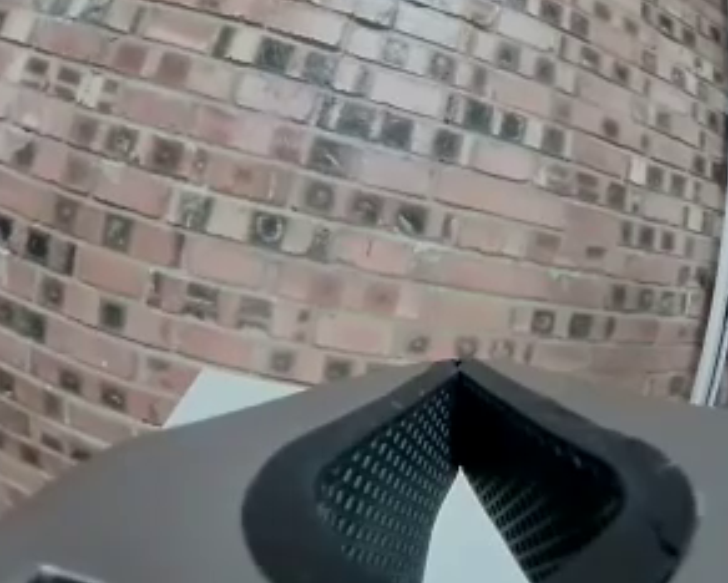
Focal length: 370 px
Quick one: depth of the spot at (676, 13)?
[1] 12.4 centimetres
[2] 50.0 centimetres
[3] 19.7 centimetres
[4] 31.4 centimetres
2
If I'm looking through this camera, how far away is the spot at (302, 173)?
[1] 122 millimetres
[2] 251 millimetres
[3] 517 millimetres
3
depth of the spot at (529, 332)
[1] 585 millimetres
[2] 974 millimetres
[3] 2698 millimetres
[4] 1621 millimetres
1
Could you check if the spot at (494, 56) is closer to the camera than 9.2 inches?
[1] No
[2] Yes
1
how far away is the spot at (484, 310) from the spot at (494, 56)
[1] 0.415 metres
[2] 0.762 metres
1
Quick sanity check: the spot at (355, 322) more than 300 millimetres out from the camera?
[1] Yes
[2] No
1
